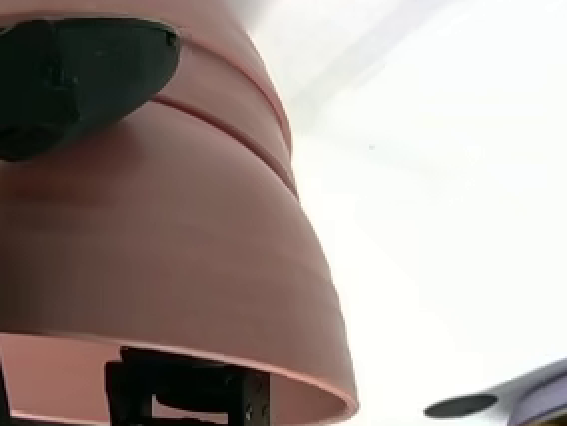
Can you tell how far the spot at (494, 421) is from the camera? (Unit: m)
0.663 meters

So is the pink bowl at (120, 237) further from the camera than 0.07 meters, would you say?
yes

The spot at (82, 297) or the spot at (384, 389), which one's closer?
the spot at (82, 297)

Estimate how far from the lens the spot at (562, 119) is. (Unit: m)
0.353 meters

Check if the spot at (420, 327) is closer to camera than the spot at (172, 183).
no

